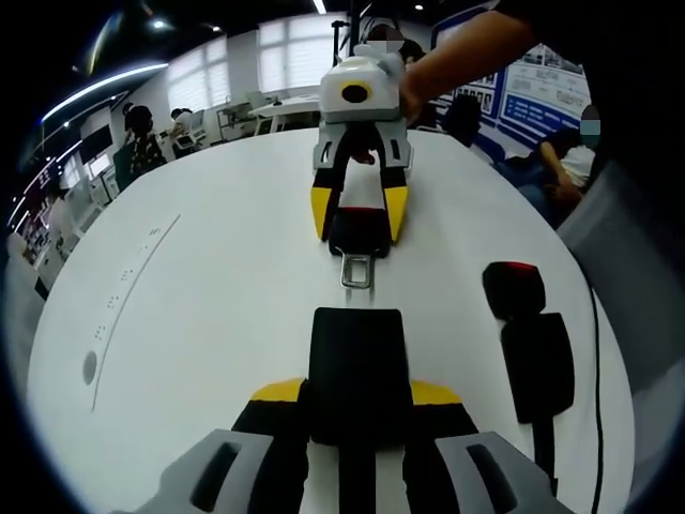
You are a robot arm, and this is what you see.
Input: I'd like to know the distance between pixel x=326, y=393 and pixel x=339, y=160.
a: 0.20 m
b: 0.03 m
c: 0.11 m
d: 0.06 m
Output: a
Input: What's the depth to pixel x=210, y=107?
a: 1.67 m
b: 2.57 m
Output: b
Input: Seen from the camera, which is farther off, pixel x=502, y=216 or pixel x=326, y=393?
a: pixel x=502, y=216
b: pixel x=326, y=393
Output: a
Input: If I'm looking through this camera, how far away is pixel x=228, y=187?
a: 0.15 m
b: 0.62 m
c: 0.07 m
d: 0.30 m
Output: d
